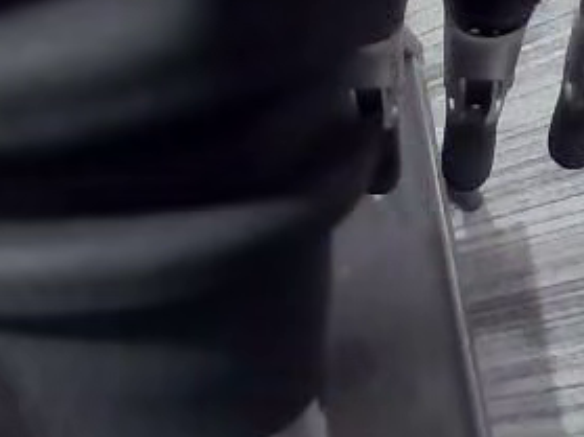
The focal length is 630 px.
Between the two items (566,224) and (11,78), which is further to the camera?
(566,224)

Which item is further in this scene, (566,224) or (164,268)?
(566,224)

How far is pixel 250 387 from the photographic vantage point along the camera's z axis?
61 millimetres

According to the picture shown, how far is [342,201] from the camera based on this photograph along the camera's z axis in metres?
0.06

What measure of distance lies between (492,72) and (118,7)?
0.400 ft

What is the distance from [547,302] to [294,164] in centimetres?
61.5

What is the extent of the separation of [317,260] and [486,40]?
3.49 inches

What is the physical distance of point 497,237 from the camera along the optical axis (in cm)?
65.2

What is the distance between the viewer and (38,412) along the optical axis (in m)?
0.07

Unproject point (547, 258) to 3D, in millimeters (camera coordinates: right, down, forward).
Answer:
(260, 38, 619)

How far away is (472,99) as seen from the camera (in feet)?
0.54

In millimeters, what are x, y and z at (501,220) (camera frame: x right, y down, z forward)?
(221, 0, 653)

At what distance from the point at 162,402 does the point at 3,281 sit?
1.7 cm

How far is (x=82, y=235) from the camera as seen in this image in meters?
0.05

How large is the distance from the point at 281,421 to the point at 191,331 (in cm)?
1.6

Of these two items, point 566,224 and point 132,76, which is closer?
point 132,76

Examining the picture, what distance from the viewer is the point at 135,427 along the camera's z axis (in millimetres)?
59

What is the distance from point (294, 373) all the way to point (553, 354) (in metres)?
0.60

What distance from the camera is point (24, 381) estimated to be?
0.205 feet

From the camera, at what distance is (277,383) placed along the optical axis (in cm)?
6.3

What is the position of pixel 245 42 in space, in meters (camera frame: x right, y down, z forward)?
(-0.003, -0.013, 0.051)
